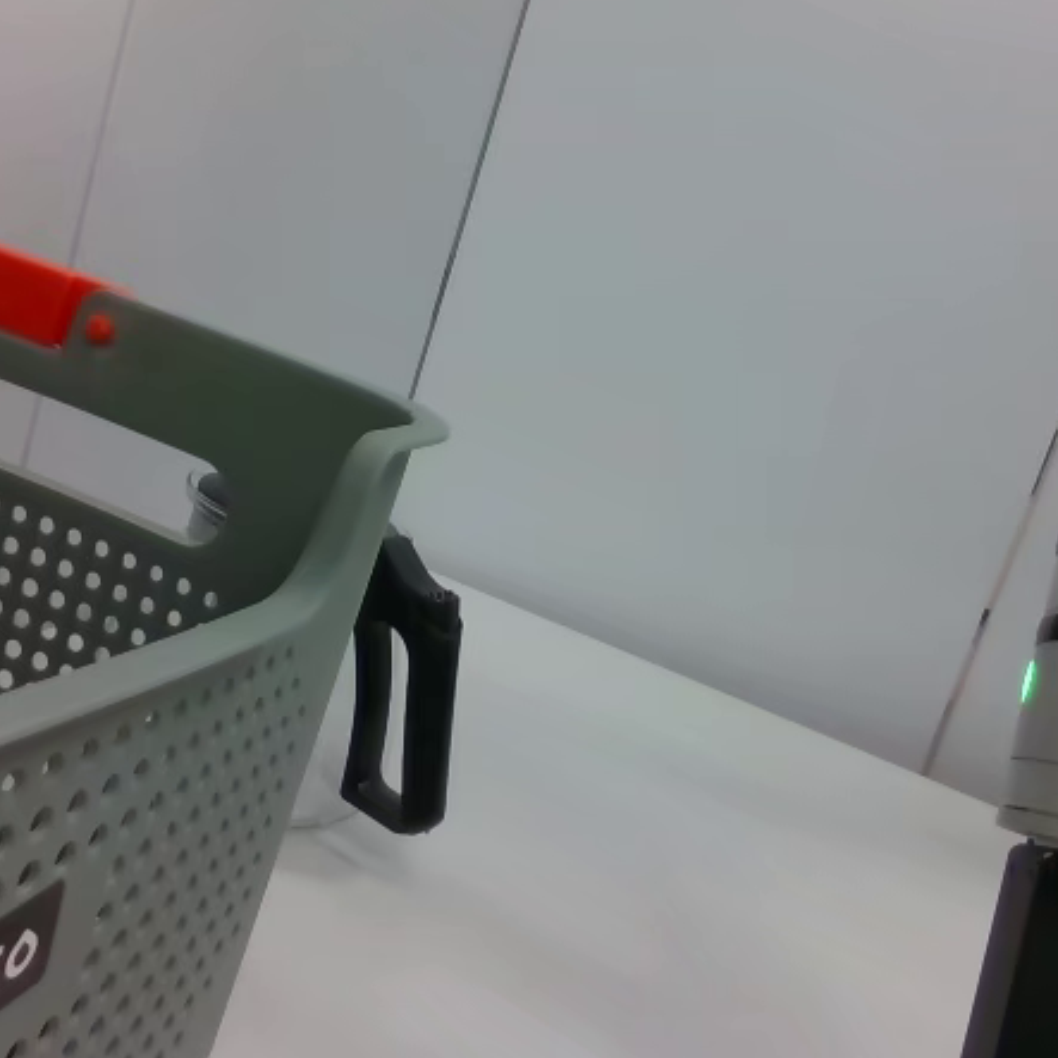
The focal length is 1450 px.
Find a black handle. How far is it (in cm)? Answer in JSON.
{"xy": [411, 605], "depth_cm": 53.2}
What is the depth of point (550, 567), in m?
0.986
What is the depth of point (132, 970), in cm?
30.9
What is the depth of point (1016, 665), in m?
0.888
